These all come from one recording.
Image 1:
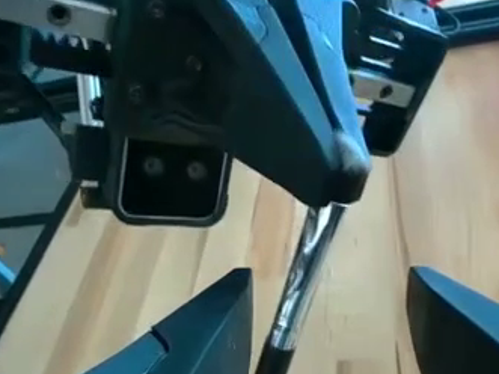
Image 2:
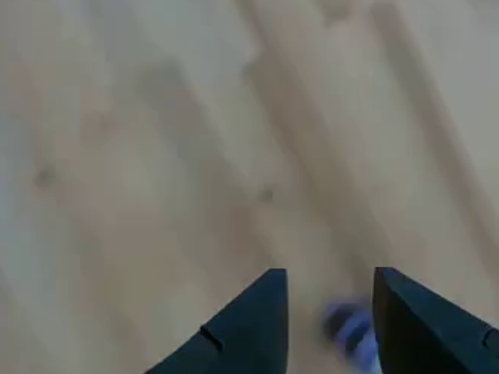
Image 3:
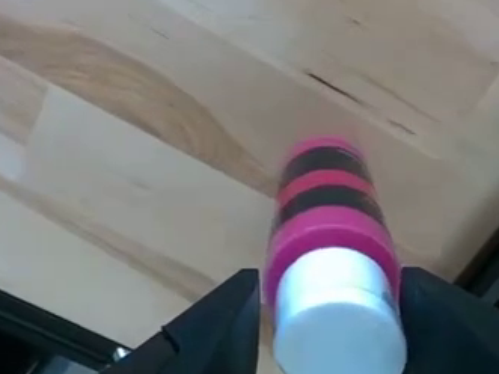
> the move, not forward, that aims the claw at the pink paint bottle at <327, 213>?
Left by 0.3 centimeters, up by 1.6 centimeters.
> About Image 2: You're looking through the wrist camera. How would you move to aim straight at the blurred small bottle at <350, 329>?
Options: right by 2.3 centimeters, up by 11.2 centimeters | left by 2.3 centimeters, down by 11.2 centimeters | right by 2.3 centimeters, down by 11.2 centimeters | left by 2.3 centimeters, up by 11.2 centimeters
right by 2.3 centimeters, down by 11.2 centimeters
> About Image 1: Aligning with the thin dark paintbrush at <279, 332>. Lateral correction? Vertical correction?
Left by 1.4 centimeters, down by 1.4 centimeters.
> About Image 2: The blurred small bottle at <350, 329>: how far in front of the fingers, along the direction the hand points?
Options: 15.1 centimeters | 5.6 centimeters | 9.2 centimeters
15.1 centimeters
